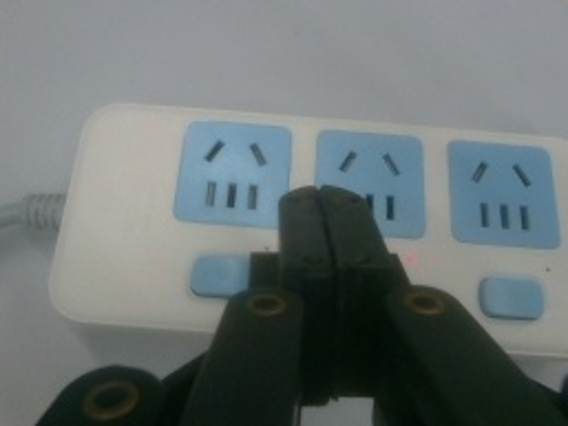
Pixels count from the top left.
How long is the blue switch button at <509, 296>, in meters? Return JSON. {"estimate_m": 0.02}
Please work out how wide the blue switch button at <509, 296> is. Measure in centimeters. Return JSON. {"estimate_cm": 1}
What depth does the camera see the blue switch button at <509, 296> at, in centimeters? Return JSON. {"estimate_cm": 14}
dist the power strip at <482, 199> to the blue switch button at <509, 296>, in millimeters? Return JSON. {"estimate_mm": 30}
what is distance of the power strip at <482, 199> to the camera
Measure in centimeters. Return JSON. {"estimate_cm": 15}
